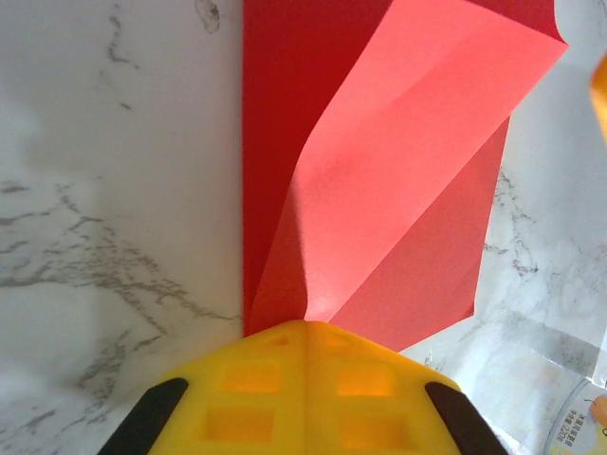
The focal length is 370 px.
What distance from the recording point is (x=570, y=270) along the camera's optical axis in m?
0.20

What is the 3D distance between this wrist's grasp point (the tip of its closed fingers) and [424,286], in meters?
0.05

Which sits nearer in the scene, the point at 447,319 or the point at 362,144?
the point at 362,144

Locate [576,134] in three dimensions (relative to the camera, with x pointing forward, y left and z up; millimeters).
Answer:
(156, -116, 39)

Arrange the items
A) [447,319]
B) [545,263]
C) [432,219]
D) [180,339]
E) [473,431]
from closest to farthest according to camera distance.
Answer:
[473,431] → [180,339] → [432,219] → [447,319] → [545,263]

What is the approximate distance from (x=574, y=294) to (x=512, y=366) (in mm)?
67

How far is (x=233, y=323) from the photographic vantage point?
80 millimetres

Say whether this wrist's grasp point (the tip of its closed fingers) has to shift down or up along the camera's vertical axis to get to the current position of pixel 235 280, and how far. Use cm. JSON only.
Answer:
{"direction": "up", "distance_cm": 1.8}

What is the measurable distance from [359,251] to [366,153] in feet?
0.09

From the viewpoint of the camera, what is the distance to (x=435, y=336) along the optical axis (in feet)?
0.44

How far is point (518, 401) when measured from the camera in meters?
0.21

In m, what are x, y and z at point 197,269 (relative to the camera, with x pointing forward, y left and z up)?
(0.072, 0.020, -0.008)

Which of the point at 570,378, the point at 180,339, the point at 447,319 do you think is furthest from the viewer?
the point at 570,378

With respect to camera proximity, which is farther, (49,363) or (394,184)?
(394,184)

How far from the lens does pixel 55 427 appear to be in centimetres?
6.4

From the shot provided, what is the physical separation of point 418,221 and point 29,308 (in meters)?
0.09

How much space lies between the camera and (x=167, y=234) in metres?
0.07

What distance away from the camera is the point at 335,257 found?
0.292ft

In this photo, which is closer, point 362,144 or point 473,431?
point 473,431

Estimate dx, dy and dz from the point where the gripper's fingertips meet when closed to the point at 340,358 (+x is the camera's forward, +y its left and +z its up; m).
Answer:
(-0.024, -0.006, 0.004)

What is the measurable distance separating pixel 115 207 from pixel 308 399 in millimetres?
44

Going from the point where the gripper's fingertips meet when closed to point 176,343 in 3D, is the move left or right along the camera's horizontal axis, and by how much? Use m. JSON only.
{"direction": "left", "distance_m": 0.026}

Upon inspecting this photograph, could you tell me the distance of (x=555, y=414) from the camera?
0.27 m

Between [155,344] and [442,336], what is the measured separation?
0.11 metres

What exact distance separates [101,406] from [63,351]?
0.57 inches

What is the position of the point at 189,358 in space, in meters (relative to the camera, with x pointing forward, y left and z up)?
(0.076, 0.023, -0.027)

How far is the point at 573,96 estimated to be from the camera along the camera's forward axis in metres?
0.14
